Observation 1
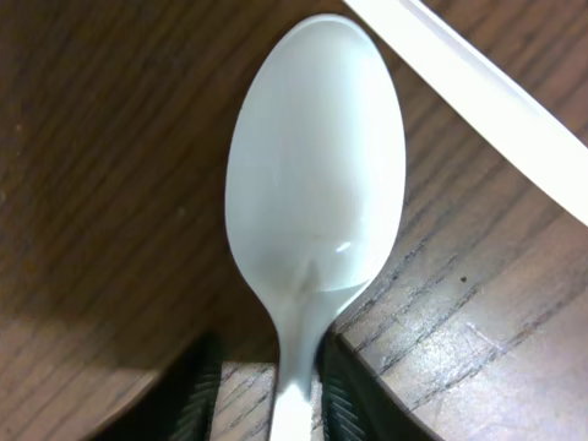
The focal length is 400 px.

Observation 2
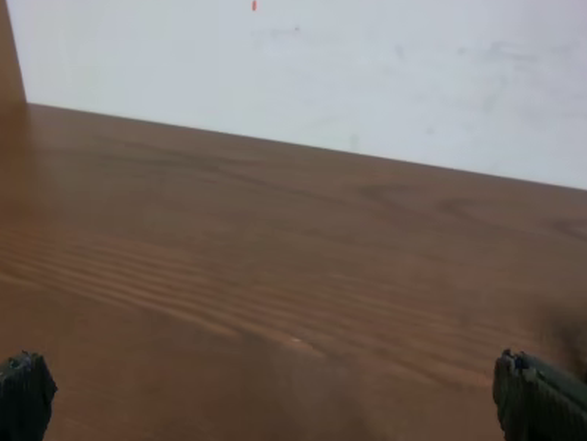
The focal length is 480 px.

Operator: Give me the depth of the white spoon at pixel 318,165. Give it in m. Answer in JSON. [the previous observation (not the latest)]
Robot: {"result_m": 0.08}
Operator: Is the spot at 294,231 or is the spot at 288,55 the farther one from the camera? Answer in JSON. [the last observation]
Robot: {"result": "spot at 288,55"}
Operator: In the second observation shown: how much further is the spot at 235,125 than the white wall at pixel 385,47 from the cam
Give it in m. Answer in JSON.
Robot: {"result_m": 0.09}
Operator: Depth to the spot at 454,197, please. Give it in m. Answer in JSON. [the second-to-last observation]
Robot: {"result_m": 0.09}
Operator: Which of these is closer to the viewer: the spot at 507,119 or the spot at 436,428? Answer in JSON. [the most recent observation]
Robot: {"result": "spot at 436,428"}
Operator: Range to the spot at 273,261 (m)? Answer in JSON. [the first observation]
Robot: {"result_m": 0.09}
